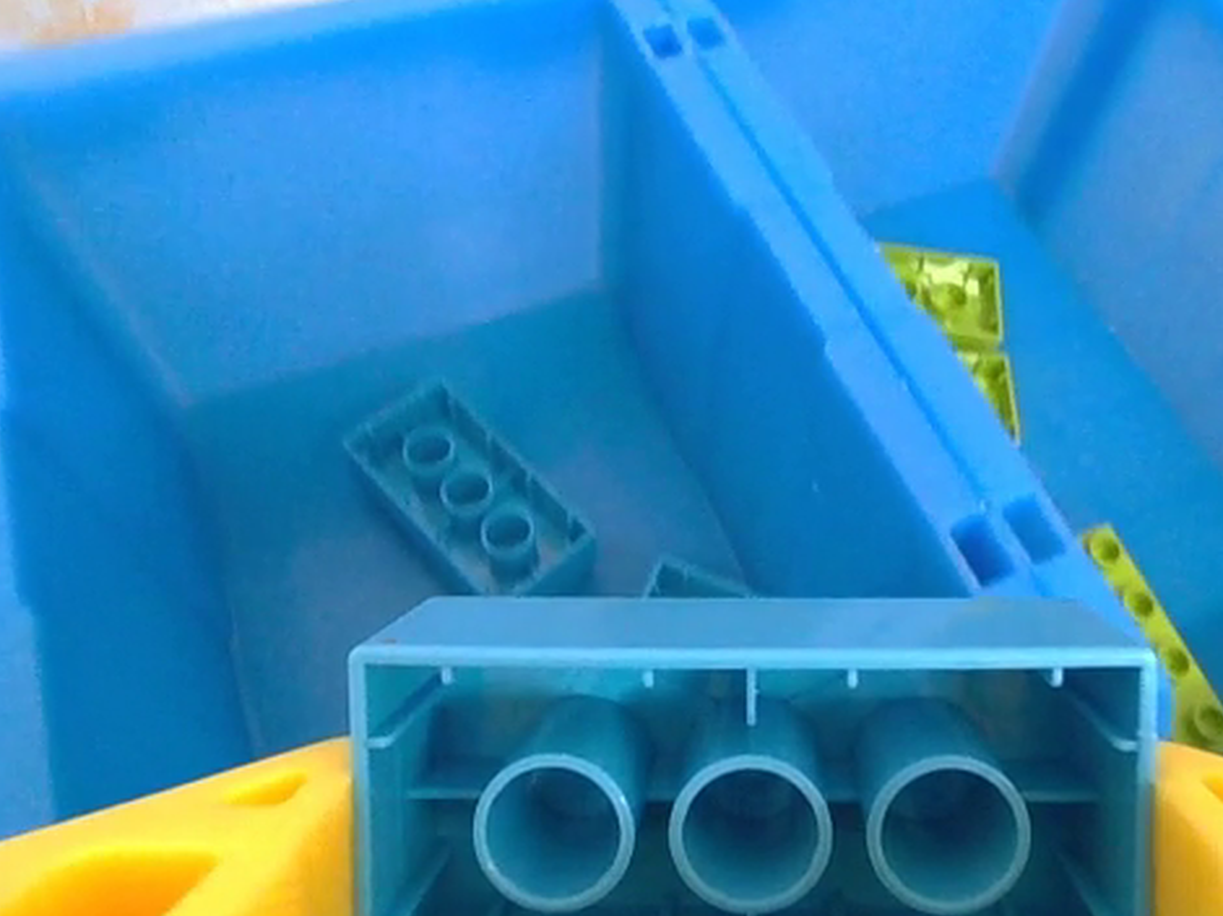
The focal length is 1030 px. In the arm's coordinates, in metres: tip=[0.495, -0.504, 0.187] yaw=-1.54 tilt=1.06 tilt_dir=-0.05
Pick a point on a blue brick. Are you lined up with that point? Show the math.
Blue brick: at (750, 685)
Spot straight below the gripper: (749, 790)
Offset right in the image ≈ -0.002 m
Offset up in the image ≈ 0.003 m
Image right, in the arm's axes = (cos(yaw), sin(yaw)) = (cos(-1.54), sin(-1.54)) = (0.031, -1.000)
Image up, in the arm's axes = (-sin(yaw), cos(yaw)) = (1.000, 0.031)
Move = offset right × image right + offset up × image up = -0.002 × (0.031, -1.000) + 0.003 × (1.000, 0.031) = (0.003, 0.002) m
Goal = tip + move = (0.495, -0.504) + (0.003, 0.002) = (0.498, -0.502) m
Length of the move = √(0.003² + 0.002²) = 0.004 m
Lined up (within 0.02 m)? 0.004 < 0.02, so yes
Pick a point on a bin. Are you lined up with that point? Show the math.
Bin: at (1221, 175)
Spot straight below the gripper: (749, 790)
Offset right in the image ≈ 0.145 m
Offset up in the image ≈ 0.190 m
Image right, in the arm's axes = (cos(yaw), sin(yaw)) = (cos(-1.54), sin(-1.54)) = (0.031, -1.000)
Image up, in the arm's axes = (-sin(yaw), cos(yaw)) = (1.000, 0.031)
Move = offset right × image right + offset up × image up = 0.145 × (0.031, -1.000) + 0.190 × (1.000, 0.031) = (0.194, -0.139) m
Goal = tip + move = (0.495, -0.504) + (0.194, -0.139) = (0.689, -0.643) m
Length of the move = √(0.194² + (-0.139)²) = 0.239 m
Lined up (within 0.02 m)? 0.239 ≥ 0.02, so no
